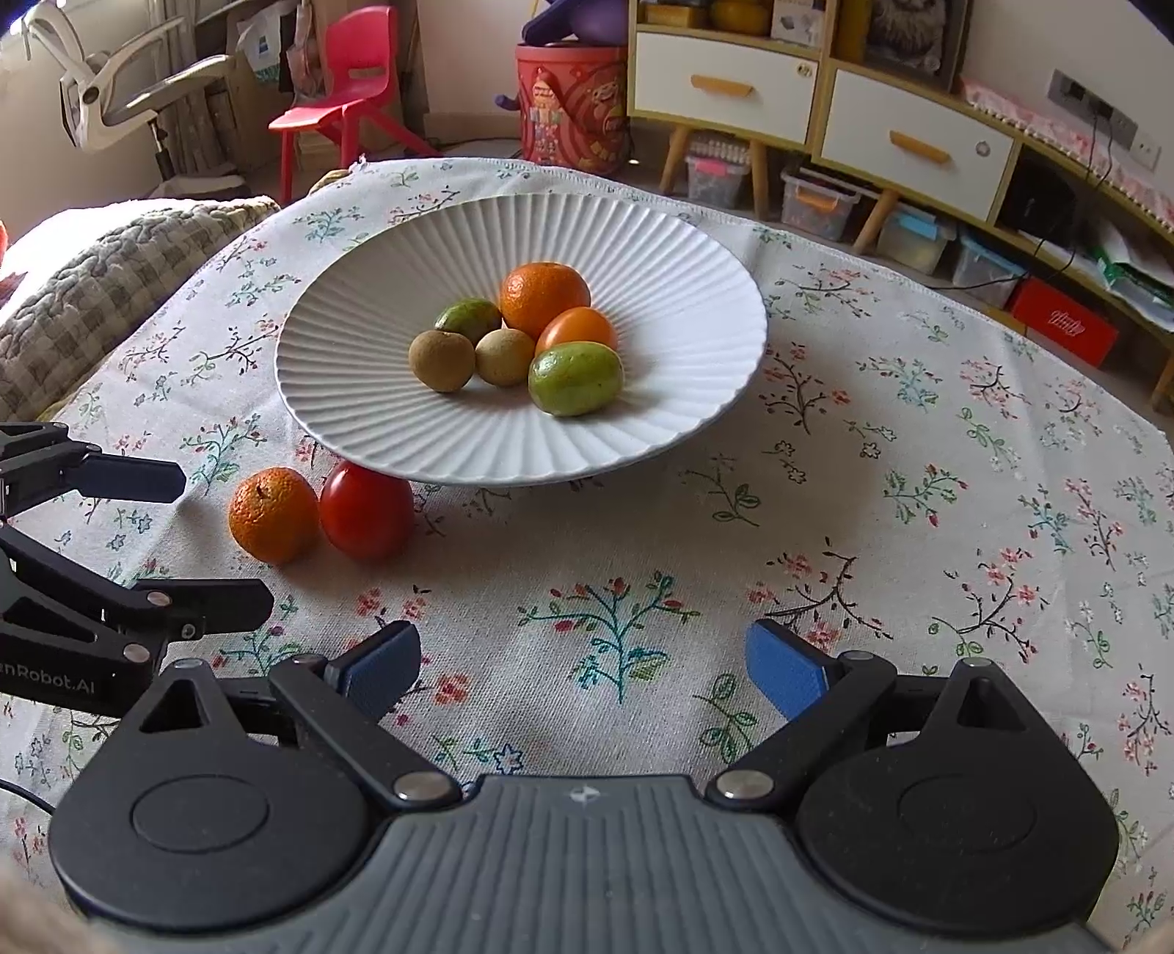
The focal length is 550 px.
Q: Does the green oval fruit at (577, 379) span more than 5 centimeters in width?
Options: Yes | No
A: No
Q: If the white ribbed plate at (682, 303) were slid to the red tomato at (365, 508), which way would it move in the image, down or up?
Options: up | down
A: down
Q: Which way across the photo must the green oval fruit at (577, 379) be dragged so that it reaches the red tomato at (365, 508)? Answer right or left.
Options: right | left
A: left
